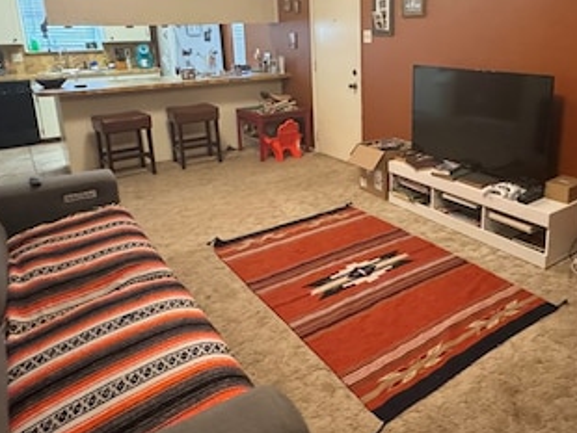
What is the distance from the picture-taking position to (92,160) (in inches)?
204

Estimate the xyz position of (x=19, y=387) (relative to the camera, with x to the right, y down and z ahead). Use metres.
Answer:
(-0.71, 0.44, 1.51)

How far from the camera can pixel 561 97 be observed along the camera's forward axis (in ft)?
8.67

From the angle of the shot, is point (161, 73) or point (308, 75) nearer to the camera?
point (308, 75)

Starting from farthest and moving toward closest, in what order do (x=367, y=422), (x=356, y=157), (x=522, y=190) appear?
(x=356, y=157) → (x=522, y=190) → (x=367, y=422)

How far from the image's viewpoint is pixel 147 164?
5328mm

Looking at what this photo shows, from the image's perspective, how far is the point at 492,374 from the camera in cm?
198

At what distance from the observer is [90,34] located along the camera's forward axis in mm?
6922

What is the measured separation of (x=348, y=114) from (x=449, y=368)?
10.5ft

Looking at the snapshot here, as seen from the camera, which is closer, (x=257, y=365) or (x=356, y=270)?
(x=257, y=365)

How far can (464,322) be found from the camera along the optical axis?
2303 mm

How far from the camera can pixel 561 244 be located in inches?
105

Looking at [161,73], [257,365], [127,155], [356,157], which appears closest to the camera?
[257,365]

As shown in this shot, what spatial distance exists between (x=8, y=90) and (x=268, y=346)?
569 cm

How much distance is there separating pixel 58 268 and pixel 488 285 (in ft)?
6.71

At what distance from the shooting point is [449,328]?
2277 millimetres

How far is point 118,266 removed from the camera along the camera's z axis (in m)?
2.03

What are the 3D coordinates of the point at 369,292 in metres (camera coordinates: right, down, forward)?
(0.46, 0.39, 2.62)

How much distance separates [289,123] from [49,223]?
3.13m

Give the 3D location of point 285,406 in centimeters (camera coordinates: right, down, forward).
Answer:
(1, 41, 115)

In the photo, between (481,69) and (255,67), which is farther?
(255,67)

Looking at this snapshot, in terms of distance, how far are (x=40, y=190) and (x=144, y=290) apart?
3.40 ft

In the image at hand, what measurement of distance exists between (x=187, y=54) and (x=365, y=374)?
5803 mm
